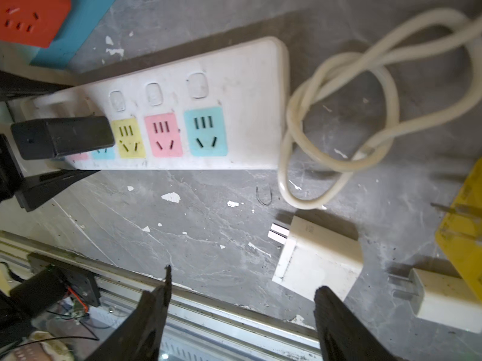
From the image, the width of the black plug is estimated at 2.8 cm.
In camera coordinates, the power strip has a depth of 13.1 cm.
